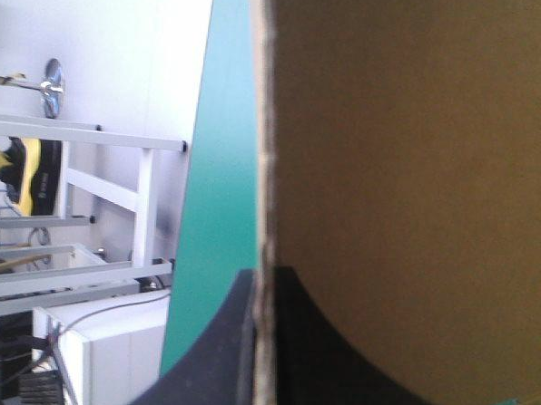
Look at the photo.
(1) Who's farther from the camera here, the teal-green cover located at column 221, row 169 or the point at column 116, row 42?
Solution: point at column 116, row 42
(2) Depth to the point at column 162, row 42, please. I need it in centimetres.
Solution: 209.0
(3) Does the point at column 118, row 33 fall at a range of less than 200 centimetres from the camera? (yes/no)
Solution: no
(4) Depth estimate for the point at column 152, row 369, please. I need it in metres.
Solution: 1.498
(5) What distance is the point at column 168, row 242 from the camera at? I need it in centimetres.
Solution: 211.7
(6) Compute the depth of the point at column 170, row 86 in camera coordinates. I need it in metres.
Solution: 2.052
